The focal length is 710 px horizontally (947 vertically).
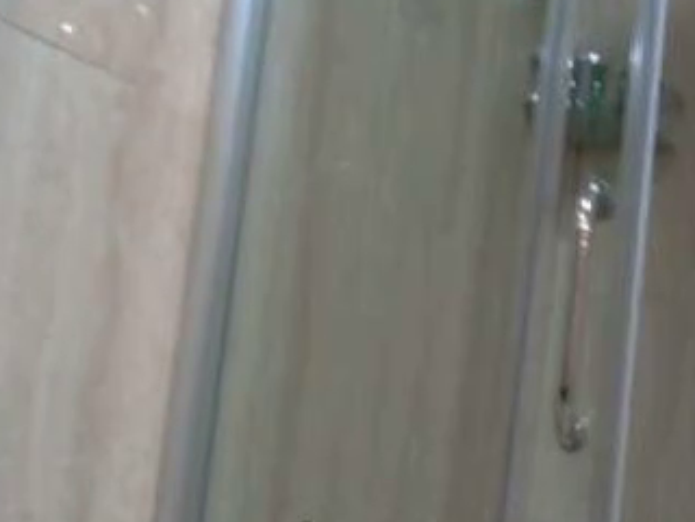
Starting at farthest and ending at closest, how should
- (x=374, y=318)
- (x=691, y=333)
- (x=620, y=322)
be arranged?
1. (x=691, y=333)
2. (x=374, y=318)
3. (x=620, y=322)

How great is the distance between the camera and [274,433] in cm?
64.8

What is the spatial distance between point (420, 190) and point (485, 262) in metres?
0.082

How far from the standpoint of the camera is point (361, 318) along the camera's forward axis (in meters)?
0.610

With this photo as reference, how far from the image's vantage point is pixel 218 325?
2.282 feet

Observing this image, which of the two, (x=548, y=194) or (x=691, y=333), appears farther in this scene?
(x=691, y=333)

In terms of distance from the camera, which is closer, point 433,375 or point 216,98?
point 433,375

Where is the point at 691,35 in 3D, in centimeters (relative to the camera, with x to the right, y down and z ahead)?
(62.1, -30.5, 121.8)

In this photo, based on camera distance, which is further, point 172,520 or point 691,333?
point 691,333

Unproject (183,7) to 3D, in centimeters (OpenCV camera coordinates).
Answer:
(-14.5, -17.1, 68.0)

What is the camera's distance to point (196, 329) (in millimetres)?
699

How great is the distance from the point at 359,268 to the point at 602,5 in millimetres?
255

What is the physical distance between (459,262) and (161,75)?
302mm

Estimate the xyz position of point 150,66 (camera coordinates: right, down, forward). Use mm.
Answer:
(-169, -127, 660)

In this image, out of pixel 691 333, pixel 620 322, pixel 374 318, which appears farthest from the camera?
pixel 691 333

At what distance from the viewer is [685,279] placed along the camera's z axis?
1.153 m

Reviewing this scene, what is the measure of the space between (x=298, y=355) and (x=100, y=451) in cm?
18.2

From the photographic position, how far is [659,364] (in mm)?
1152

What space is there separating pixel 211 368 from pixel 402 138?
24.8cm

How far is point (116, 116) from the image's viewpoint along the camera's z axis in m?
0.639

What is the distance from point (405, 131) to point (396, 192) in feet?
0.132

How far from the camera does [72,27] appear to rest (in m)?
0.607

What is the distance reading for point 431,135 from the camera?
0.594 m
